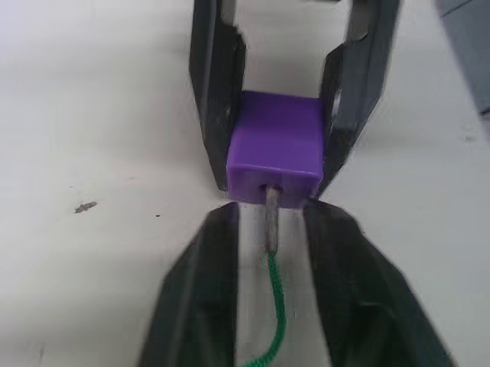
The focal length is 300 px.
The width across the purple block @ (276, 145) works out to 3 cm.
